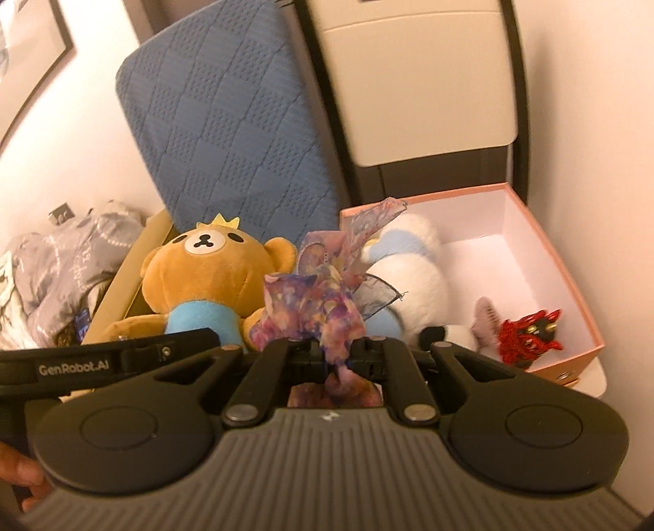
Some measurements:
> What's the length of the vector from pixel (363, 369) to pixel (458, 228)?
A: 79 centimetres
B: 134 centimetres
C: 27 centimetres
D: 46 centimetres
D
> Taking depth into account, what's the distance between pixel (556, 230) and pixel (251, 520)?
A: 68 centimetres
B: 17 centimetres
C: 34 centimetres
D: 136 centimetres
A
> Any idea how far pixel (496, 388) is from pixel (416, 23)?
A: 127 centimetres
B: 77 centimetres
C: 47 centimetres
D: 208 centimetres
C
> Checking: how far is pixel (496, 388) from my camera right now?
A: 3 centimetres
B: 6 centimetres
B
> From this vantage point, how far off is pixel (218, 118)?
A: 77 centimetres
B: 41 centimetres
B
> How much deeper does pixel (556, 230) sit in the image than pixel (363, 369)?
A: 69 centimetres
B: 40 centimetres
B
